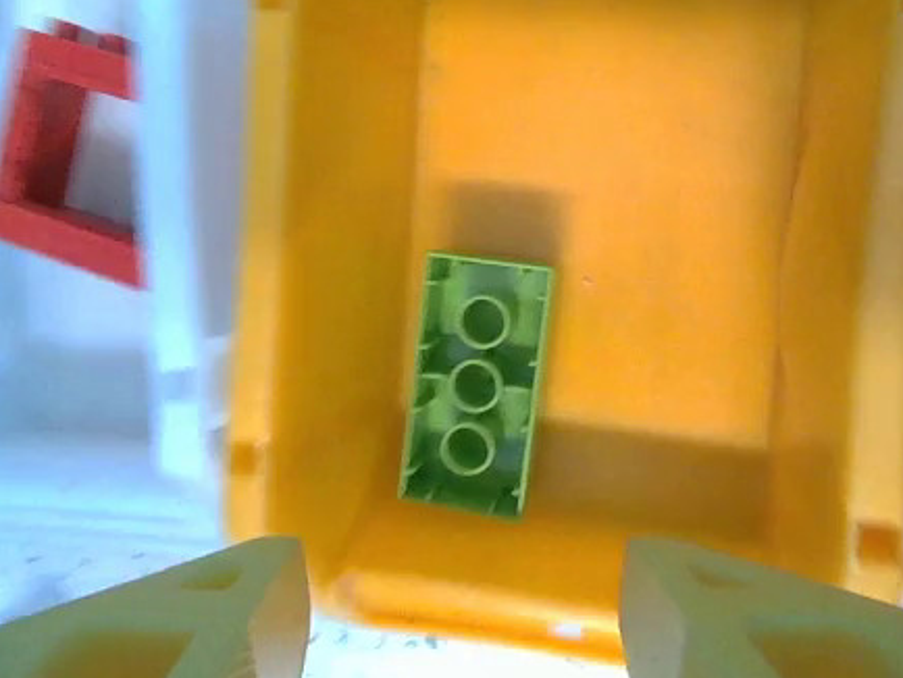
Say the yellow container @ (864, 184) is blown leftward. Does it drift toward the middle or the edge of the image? The middle
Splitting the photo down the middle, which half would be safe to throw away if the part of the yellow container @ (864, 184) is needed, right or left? Left
